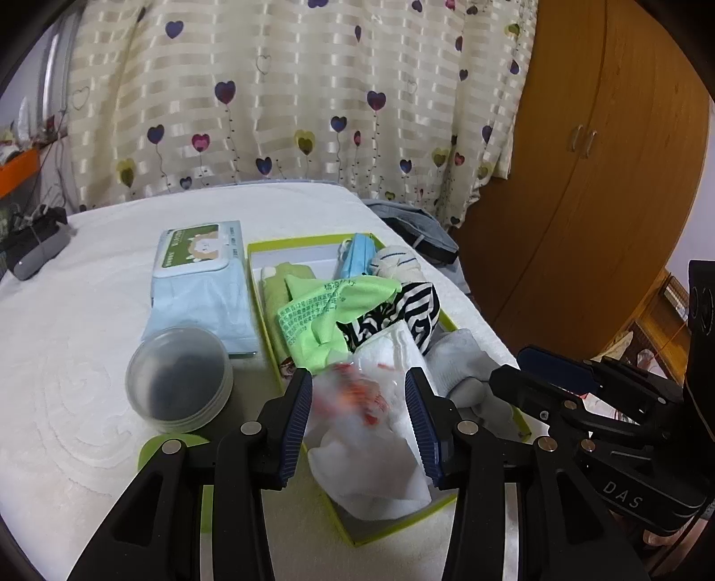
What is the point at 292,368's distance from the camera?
0.178 m

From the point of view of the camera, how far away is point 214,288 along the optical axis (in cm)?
17.8

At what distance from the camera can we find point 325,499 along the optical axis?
118mm

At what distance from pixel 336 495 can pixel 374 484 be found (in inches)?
0.74

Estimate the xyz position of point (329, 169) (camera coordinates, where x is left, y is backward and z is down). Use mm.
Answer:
(78, -710, -379)

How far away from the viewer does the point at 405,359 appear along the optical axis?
17.6cm

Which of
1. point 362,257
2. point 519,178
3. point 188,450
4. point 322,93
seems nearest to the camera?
point 188,450

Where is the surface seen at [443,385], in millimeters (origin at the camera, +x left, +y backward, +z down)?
(-58, -174, 55)

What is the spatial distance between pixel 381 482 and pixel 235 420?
10.9cm

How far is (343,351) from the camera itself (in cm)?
19.0

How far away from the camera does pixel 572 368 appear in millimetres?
127

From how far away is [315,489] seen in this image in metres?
0.146

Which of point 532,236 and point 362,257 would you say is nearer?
point 362,257

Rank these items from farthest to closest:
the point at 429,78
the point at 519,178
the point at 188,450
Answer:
the point at 519,178, the point at 429,78, the point at 188,450

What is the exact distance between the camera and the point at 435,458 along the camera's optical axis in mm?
68

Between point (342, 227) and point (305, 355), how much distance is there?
26.6 centimetres

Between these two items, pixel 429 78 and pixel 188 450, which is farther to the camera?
pixel 429 78

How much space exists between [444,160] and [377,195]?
0.912 ft

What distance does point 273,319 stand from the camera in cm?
19.8

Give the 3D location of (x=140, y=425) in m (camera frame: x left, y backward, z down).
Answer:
(0.160, -0.142, 0.090)

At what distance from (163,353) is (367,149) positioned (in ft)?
2.659

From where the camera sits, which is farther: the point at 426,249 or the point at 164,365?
the point at 426,249

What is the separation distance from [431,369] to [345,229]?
271 mm
